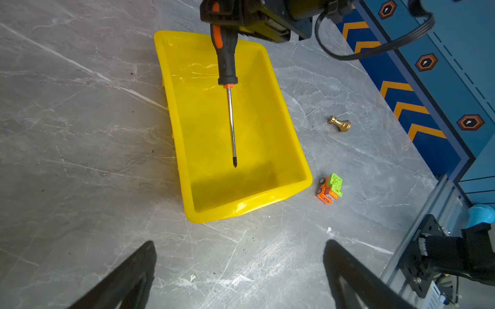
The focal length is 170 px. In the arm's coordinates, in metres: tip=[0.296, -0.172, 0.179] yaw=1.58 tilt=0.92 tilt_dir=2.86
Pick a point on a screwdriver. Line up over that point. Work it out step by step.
Screwdriver: at (224, 35)
Where the gripper would land: (198, 239)
Offset right in the picture ≈ -0.008 m (as if seen from straight overhead; perspective puts the point's pixel right of the landing spot)
Offset up in the picture ≈ 0.195 m
Picture right, in the arm's axes = (cos(yaw), sin(yaw)) = (cos(1.58), sin(1.58)) = (-0.009, 1.000)
Picture up, in the arm's axes = (-sin(yaw), cos(yaw)) = (-1.000, -0.009)
Move = offset right × picture right + offset up × picture up = -0.008 × (-0.009, 1.000) + 0.195 × (-1.000, -0.009) = (-0.195, -0.010) m
Goal = tip + move = (0.296, -0.172) + (-0.195, -0.010) = (0.101, -0.182) m
Length of the move = √((-0.195)² + (-0.010)²) = 0.195 m
Lined up before the move (within 0.02 m)? 0.195 ≥ 0.02, so no
